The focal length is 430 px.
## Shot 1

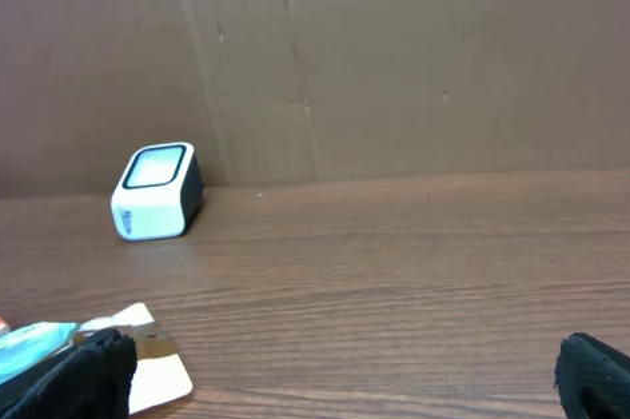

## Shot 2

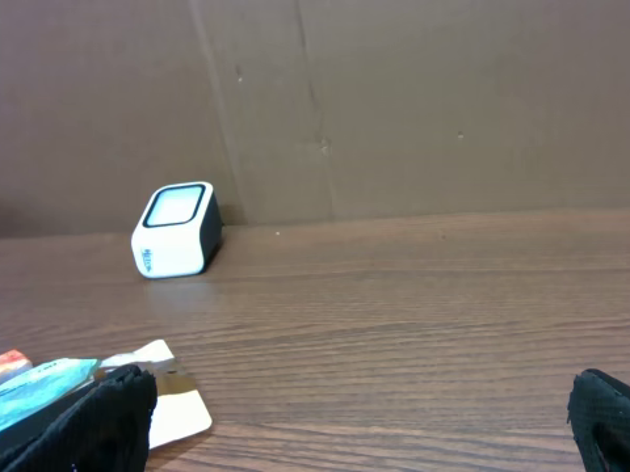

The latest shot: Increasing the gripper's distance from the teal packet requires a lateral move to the right.
